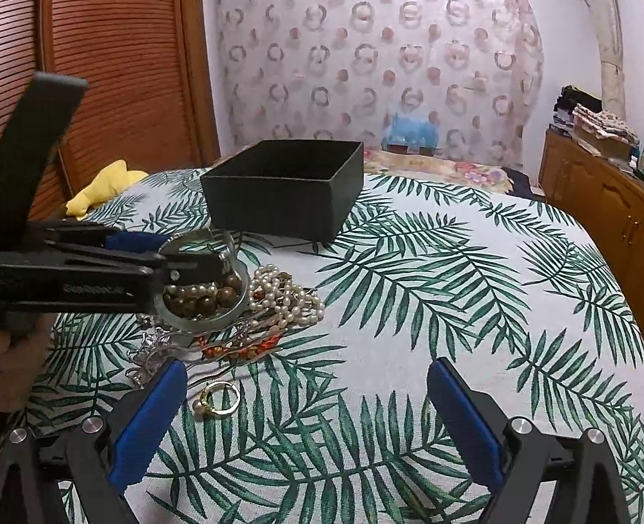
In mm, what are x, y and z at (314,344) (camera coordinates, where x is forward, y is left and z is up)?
(175, 4, -49)

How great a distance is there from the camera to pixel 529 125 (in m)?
1.584

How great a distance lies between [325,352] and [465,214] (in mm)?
221

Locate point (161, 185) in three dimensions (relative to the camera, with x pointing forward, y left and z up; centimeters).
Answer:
(42.5, 25.2, 12.4)

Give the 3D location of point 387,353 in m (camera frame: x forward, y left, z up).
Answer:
(0.166, -0.038, -0.052)

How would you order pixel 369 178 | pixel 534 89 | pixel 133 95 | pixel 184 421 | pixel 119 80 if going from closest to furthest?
pixel 184 421 < pixel 369 178 < pixel 119 80 < pixel 133 95 < pixel 534 89

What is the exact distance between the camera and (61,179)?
27.63 inches

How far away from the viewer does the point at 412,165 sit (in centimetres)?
128.0

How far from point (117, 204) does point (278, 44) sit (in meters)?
2.004

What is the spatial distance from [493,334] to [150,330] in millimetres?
232

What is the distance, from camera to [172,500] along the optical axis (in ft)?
0.318

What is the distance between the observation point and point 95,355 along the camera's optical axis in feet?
0.541

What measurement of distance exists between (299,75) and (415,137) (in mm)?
918

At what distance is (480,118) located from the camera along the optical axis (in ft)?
5.498

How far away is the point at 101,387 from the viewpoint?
5.71 inches

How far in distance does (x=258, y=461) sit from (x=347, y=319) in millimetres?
102

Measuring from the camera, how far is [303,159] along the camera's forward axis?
0.347 m

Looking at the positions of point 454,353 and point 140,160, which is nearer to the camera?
point 454,353

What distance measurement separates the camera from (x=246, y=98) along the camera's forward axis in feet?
6.760

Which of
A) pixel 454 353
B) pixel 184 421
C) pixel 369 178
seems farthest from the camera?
pixel 369 178

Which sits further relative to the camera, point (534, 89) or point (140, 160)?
point (534, 89)

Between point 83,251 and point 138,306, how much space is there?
0.122 feet

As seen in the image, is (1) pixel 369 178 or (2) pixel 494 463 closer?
(2) pixel 494 463
